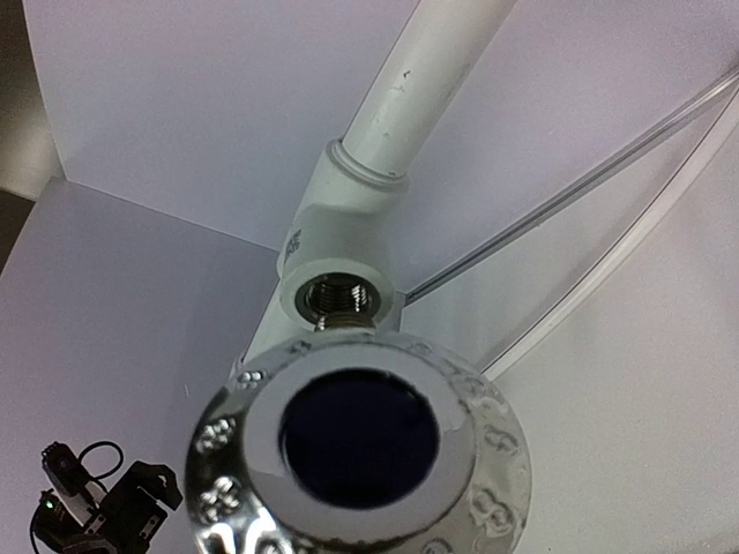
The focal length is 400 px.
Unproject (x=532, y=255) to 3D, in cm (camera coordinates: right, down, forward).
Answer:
(27.6, -3.6, 60.1)

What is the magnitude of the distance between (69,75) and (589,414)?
3.039ft

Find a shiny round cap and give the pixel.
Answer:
(360, 450)

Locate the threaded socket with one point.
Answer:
(338, 296)

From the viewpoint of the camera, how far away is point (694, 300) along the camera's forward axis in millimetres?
313

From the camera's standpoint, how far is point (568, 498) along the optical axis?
382 mm

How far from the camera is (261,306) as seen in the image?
0.897m

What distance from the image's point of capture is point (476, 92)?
465 mm

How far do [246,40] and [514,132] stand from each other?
38.4cm

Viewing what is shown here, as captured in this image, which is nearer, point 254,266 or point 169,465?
point 169,465

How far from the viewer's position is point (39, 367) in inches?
24.94

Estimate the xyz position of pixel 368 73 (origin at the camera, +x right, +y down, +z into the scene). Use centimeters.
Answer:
(1.0, -26.4, 46.7)

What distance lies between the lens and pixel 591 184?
513 mm

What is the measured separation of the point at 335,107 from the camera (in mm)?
530

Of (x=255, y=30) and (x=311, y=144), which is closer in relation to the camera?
(x=255, y=30)

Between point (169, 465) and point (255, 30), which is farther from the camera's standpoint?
point (169, 465)

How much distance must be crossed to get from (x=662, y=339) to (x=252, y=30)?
601mm

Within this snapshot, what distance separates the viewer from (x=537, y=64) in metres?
0.402

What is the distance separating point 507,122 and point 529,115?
0.109ft
